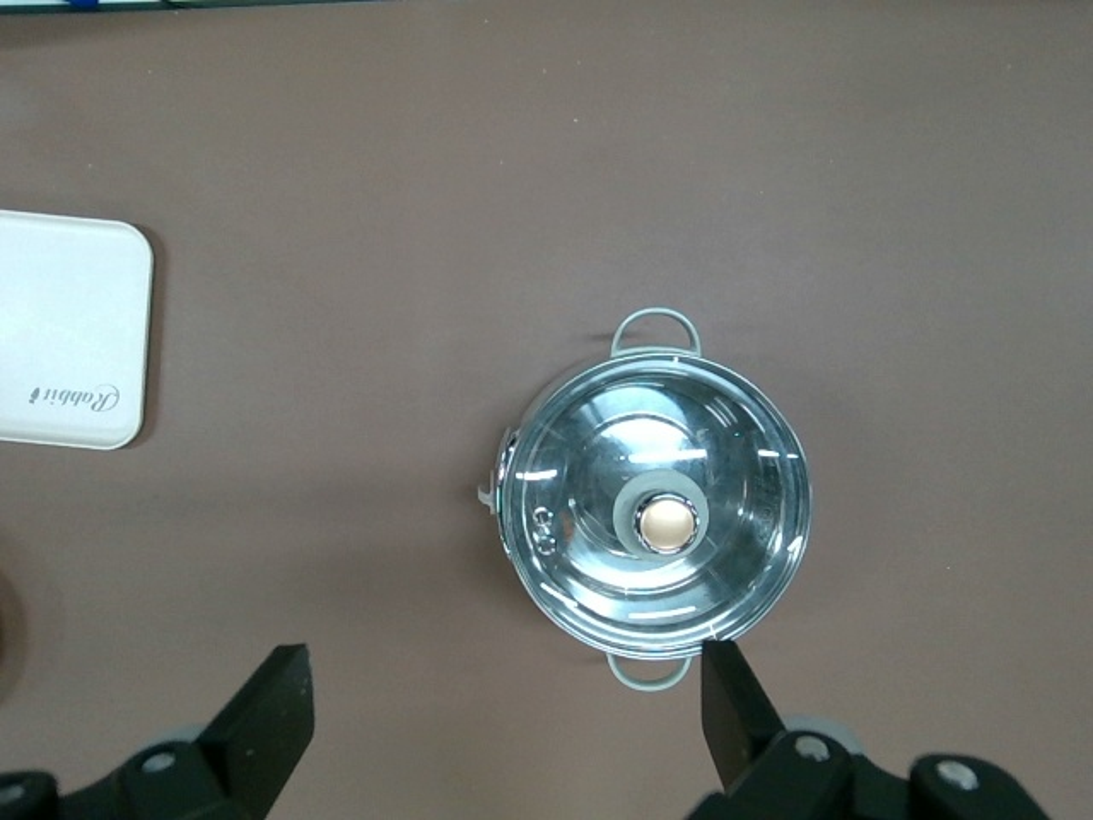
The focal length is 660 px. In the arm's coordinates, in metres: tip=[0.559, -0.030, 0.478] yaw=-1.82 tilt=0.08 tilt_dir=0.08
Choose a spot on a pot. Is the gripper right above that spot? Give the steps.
Pot: at (646, 494)
Going straight down, the gripper lands at: (547, 464)
Gap right in the image ≈ 0.073 m
Gap up in the image ≈ -0.011 m
Image right, in the arm's axes = (cos(yaw), sin(yaw)) = (cos(-1.82), sin(-1.82)) = (-0.247, -0.969)
Image up, in the arm's axes = (-sin(yaw), cos(yaw)) = (0.969, -0.247)
Move = gap right × image right + gap up × image up = 0.073 × (-0.247, -0.969) + (-0.011) × (0.969, -0.247) = (-0.029, -0.068) m
Goal = tip + move = (0.559, -0.030) + (-0.029, -0.068) = (0.530, -0.098) m
Distance to move = √((-0.029)² + (-0.068)²) = 0.074 m
Lined up (within 0.02 m)? 0.074 ≥ 0.02, so no
